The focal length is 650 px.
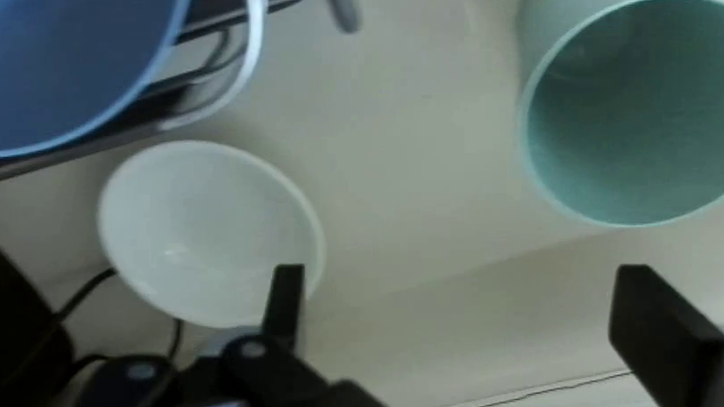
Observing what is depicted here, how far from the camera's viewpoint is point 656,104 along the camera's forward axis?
0.933 ft

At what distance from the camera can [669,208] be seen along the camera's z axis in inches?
9.04

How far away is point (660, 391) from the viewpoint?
141 millimetres

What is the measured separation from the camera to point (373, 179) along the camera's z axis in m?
0.396

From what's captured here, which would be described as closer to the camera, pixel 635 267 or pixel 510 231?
pixel 635 267

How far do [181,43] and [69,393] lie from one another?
0.282 m

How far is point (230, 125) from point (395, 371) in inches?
7.05

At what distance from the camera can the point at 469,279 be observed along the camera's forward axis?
16.59 inches

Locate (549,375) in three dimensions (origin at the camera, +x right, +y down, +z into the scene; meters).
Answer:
(0.106, 0.098, 0.372)

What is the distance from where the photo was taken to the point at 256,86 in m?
0.366

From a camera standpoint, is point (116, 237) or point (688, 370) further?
point (116, 237)

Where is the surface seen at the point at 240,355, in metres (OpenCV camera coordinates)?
(-0.022, 0.027, 0.115)

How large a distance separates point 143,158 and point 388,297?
7.13 inches

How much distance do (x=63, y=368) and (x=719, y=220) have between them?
1.462 feet

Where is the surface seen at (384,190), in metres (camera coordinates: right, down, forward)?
(0.014, -0.008, 0.400)

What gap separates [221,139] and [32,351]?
0.207 metres

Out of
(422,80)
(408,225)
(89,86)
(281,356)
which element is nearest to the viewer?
(281,356)

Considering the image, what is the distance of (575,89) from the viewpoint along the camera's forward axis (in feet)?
1.111

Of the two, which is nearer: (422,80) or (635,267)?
(635,267)

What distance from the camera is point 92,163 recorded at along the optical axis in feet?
1.304

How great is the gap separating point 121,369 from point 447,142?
0.297 metres

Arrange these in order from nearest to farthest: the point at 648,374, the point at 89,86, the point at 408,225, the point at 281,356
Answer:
the point at 281,356
the point at 648,374
the point at 89,86
the point at 408,225

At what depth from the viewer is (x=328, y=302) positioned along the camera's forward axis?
1.453 ft
